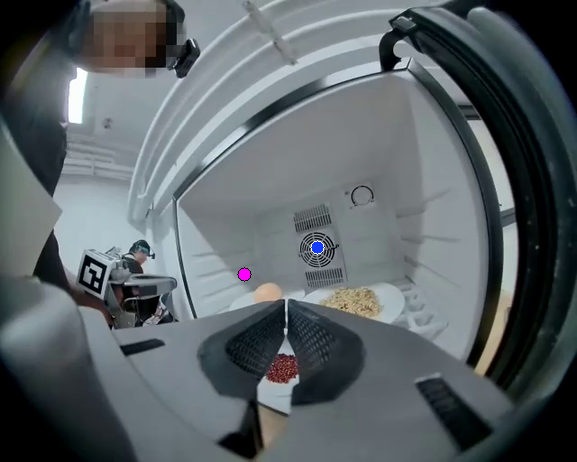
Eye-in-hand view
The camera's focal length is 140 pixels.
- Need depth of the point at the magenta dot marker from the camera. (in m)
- 0.326 m
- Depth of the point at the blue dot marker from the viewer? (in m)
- 0.310 m
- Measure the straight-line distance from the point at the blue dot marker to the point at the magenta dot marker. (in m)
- 0.194 m
